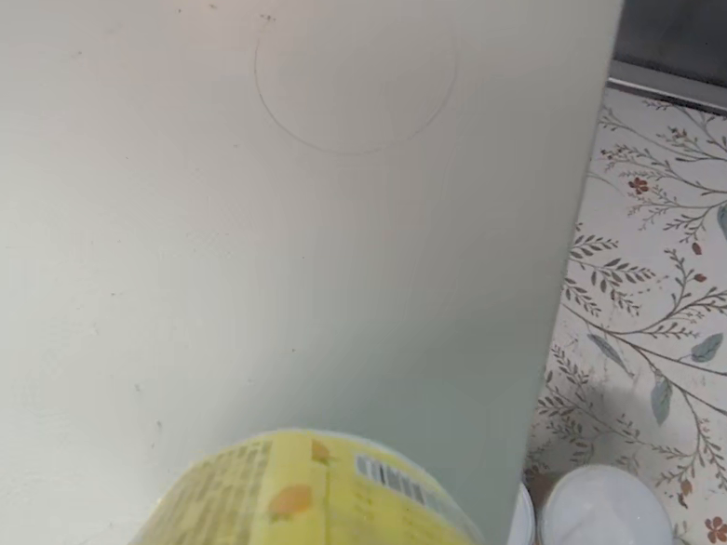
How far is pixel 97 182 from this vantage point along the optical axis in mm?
176

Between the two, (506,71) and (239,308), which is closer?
(239,308)

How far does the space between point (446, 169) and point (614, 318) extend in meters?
0.40

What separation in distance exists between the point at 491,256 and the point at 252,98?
0.08 m

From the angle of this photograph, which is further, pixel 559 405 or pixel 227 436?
pixel 559 405

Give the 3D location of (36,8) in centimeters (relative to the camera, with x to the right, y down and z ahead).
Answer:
(-10.7, -8.0, 19.4)

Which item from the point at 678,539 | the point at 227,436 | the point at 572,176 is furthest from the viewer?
the point at 678,539

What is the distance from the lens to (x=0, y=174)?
177mm

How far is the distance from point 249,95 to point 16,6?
0.281ft

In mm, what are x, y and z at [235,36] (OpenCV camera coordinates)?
(-41, -68, 190)

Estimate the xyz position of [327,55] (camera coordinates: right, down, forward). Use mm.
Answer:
(-12, -61, 188)

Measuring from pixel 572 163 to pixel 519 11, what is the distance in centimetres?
4.9

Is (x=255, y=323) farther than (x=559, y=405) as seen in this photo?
No

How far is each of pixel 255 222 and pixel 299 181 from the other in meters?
0.02

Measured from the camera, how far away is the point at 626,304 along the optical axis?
53.0cm

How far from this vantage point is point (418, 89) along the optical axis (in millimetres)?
184

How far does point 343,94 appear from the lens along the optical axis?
18.4 centimetres

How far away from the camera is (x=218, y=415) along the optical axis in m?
0.16

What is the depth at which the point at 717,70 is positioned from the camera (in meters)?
0.60

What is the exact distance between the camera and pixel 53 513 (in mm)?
149

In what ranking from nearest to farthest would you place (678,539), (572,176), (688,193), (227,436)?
(227,436), (572,176), (678,539), (688,193)

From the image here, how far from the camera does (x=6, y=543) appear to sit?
5.78 inches
